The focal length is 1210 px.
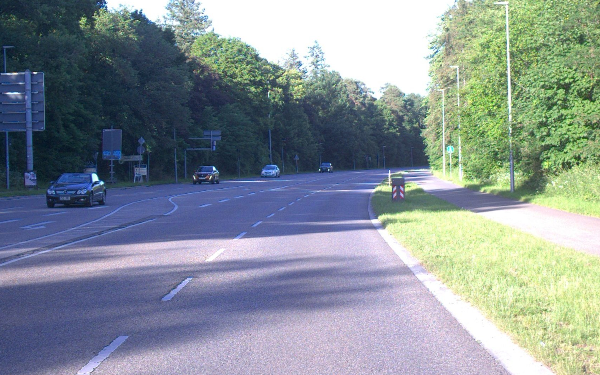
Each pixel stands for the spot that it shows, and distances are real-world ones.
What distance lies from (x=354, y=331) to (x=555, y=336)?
1898 millimetres

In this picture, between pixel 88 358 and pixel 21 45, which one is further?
pixel 21 45

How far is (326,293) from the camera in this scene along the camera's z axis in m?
15.2

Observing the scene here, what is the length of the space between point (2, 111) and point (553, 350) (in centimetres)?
6890

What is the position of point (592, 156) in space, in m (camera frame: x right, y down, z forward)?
(10.86, -1.14, 45.02)

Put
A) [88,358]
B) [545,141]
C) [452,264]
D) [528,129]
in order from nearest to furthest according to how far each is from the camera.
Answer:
1. [88,358]
2. [452,264]
3. [545,141]
4. [528,129]

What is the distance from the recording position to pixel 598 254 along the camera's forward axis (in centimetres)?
2167

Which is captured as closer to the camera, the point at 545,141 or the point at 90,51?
the point at 545,141

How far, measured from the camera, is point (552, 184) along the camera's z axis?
50.7 meters

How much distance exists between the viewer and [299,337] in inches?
442

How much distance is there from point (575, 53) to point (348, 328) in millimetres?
35744

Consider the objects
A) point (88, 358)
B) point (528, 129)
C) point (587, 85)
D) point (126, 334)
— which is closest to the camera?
point (88, 358)

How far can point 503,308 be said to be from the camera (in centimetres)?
1299

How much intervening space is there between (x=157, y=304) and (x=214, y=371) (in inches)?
182

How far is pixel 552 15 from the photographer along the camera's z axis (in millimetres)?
47563

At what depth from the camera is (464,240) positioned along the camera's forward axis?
976 inches

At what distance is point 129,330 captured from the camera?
1161 centimetres

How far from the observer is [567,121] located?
46.6 m

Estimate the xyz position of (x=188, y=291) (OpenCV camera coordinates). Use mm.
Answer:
(-1415, 1308, 15392)

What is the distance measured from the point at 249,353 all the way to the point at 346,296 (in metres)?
4.97

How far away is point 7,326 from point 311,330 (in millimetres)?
2989

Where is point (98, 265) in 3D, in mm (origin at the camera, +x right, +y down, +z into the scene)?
(-3169, 1227, 19015)

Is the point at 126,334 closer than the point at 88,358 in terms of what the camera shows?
No
